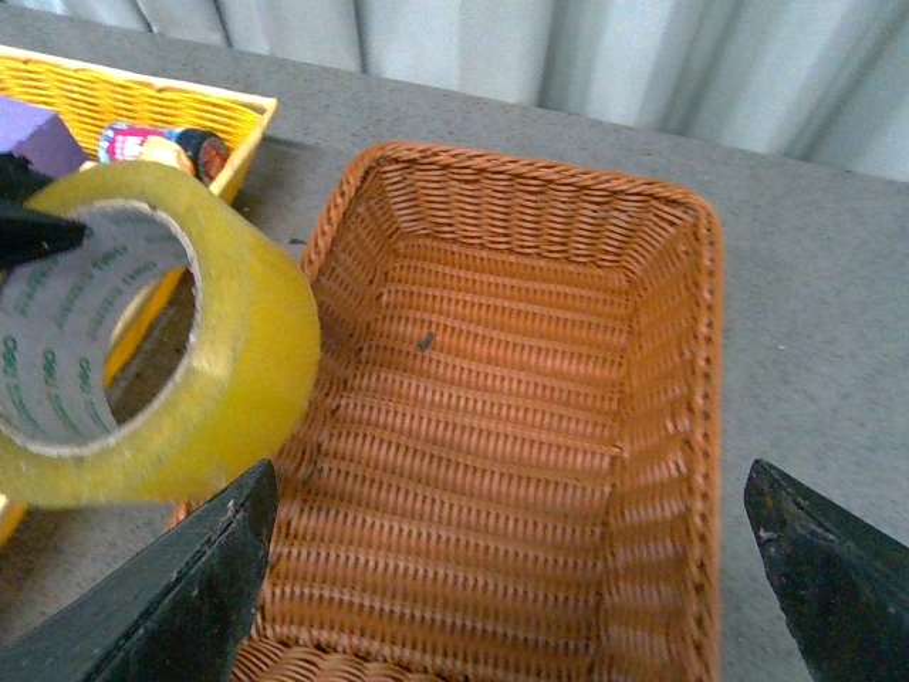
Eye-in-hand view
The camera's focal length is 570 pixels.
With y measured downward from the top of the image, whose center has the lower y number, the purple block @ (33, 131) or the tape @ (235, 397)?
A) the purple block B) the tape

A) the purple block

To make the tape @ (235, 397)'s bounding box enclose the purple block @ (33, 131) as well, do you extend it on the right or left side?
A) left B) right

A) left

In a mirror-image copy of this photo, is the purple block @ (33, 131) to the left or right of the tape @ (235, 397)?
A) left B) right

B) right

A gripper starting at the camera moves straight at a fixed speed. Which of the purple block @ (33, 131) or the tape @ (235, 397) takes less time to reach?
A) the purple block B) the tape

B) the tape

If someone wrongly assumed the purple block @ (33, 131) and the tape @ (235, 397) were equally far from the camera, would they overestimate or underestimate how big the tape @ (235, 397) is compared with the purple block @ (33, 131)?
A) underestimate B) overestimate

B) overestimate

